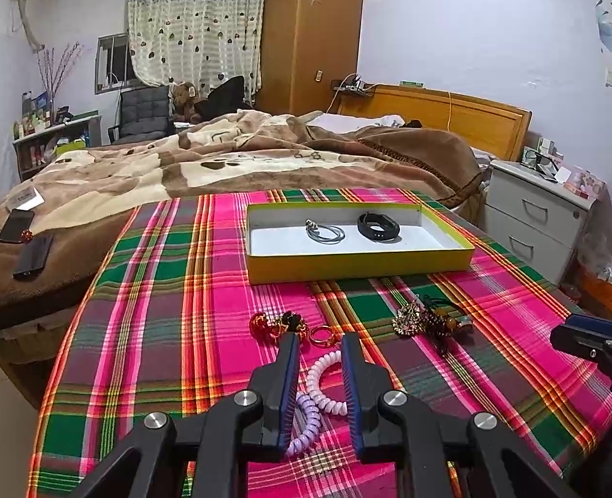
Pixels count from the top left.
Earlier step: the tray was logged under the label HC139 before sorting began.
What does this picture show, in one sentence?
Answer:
A pair of black gripper fingers reaches over a table with a colorful plaid cloth, where hair ties and a shallow open box are laid out in front of a bed in a bedroom.
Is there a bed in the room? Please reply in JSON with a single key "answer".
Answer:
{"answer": "yes"}
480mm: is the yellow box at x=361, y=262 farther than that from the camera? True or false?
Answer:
False
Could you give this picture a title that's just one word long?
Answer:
Bedroom
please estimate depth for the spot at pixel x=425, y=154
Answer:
1010mm
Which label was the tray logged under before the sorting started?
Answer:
The tray was logged under the label HC139.
